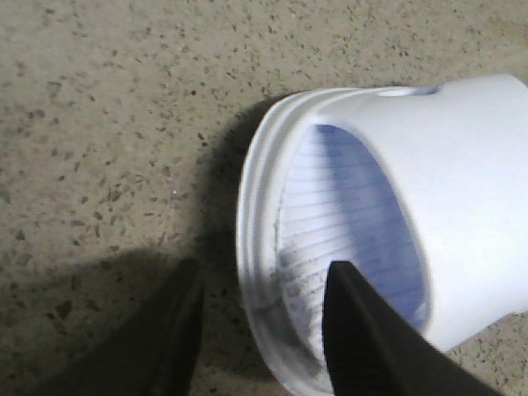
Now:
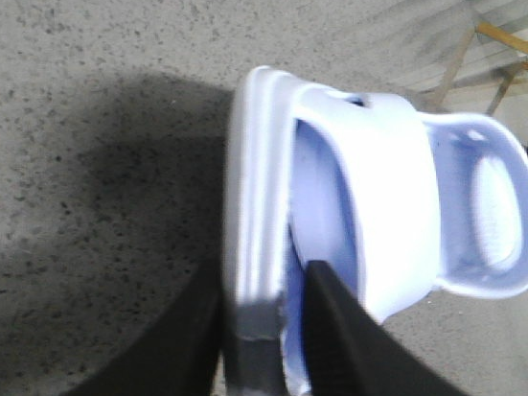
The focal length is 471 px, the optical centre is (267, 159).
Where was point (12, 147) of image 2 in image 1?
[151, 80]
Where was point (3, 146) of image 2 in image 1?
[142, 79]
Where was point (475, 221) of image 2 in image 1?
out of view
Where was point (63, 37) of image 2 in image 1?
out of view
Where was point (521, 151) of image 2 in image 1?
out of view
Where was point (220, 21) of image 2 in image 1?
out of view
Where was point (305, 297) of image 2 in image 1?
on the gripper
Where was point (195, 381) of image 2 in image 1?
on the gripper
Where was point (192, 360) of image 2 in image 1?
on the gripper
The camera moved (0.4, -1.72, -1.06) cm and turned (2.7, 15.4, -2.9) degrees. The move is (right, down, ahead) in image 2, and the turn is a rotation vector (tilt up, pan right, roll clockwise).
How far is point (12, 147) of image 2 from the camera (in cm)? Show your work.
In image 1: (151, 80)
Lens distortion: small
With the camera's turn undone = (151, 80) rotated by (-2.7, -15.4, 2.9) degrees = (9, 86)
Disparity in y = 86 − 147 = -61 px
Pixels from centre = 86 − 159 = -73 px
Depth = (focal length × move down − pixels from centre × move ahead) / disparity = (471 × (-1.72) − (-73) × (-1.06)) / (-61) = (-810.12 − 77.38) / (-61) = -887.5 / (-61) = 14.5 cm
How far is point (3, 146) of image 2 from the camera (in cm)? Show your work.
In image 1: (142, 79)
Lens distortion: small
With the camera's turn undone = (142, 79) rotated by (-2.7, -15.4, 2.9) degrees = (-2, 83)
Disparity in y = 83 − 146 = -63 px
Pixels from centre = 83 − 159 = -76 px
Depth = (focal length × move down − pixels from centre × move ahead) / disparity = (471 × (-1.72) − (-76) × (-1.06)) / (-63) = (-810.12 − 80.56) / (-63) = -890.68 / (-63) = 14.1 cm
